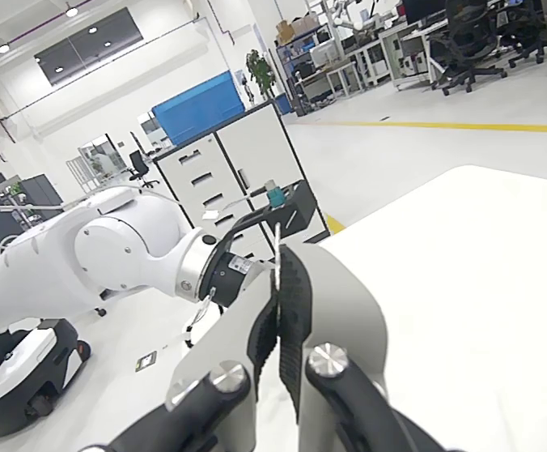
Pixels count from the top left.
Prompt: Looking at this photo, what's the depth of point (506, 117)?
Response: It's about 304.3 cm away.

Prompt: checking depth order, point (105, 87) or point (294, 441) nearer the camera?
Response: Point (294, 441), I think.

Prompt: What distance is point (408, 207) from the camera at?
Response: The depth is 67.3 cm.

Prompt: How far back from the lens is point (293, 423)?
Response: Depth: 36.8 cm.

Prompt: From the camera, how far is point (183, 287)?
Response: That's 38.8 cm.

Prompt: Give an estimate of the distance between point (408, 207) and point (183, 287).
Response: The distance is about 44.1 cm.

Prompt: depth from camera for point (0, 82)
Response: 632.7 cm or so.

